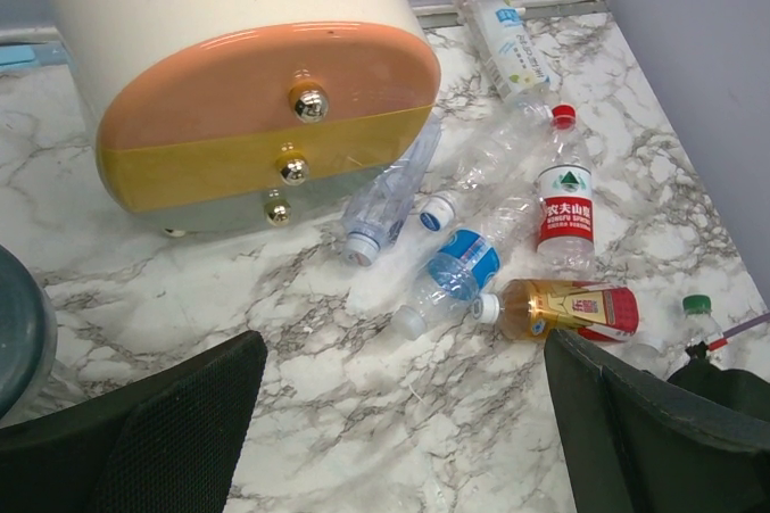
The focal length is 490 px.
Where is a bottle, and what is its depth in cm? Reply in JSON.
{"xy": [538, 306], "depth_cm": 48.9}
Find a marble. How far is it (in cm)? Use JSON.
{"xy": [400, 452], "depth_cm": 45.9}
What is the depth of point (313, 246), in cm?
48.3
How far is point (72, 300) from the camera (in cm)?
39.1
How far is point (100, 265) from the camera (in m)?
0.41
